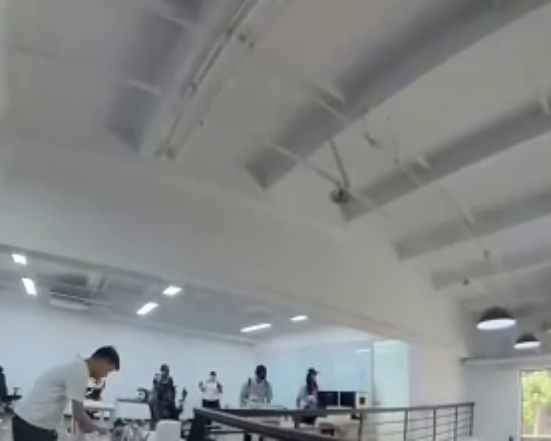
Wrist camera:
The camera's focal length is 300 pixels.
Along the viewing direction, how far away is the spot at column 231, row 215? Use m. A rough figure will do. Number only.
3.23
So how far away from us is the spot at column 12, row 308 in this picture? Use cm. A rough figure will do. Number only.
436
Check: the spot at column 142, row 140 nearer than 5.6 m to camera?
yes
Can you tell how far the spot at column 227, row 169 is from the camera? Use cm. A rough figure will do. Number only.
330
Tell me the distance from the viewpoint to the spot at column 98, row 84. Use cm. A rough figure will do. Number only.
227
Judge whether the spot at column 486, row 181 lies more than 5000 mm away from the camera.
no
